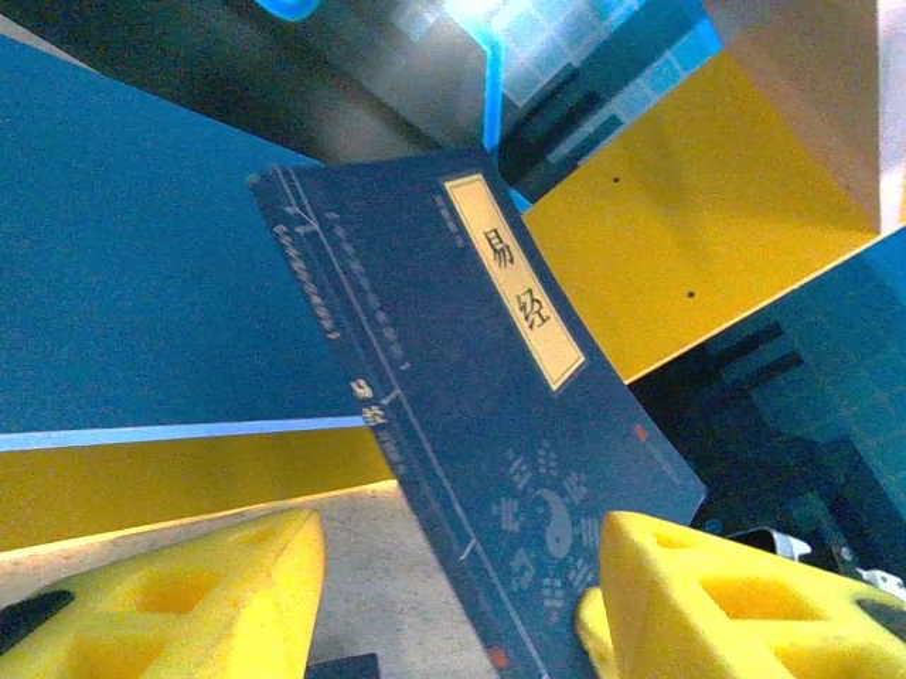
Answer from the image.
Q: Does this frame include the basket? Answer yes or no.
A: no
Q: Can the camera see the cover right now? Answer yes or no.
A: yes
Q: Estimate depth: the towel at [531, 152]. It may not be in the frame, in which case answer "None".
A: None
